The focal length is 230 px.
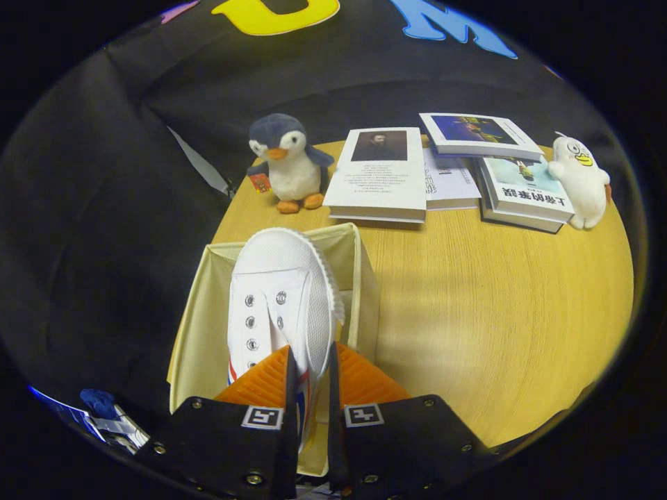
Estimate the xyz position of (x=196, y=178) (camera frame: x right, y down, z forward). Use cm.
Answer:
(-58.6, -36.7, 82.3)

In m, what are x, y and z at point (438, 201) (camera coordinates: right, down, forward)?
(0.185, -0.099, 0.364)

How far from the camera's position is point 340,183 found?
0.398 metres

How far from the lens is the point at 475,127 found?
1.101 ft

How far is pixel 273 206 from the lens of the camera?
1.830 feet

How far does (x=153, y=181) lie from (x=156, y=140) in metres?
0.201

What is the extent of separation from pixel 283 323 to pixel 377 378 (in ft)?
0.228

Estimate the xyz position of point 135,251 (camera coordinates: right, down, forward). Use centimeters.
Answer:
(-74.3, -0.6, 62.1)

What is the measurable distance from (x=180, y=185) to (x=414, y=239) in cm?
88.6

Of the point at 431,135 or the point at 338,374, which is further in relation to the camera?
the point at 431,135

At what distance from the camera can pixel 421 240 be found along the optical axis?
0.371 metres

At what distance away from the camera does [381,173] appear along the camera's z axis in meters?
0.381

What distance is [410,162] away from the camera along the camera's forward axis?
0.376m

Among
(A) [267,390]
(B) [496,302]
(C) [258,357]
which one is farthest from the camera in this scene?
(B) [496,302]

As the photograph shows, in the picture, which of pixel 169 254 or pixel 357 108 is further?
pixel 169 254

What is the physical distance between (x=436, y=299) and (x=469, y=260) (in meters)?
0.092

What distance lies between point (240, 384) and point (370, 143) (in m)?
0.510

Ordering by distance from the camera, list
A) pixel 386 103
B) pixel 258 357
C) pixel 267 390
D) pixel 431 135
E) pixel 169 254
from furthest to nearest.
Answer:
pixel 169 254 > pixel 386 103 > pixel 431 135 > pixel 258 357 > pixel 267 390

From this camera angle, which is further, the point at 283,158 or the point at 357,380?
the point at 283,158

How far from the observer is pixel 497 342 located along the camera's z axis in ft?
0.785

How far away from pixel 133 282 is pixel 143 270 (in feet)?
0.238

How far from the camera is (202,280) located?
253mm

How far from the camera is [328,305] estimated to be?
5.43 inches
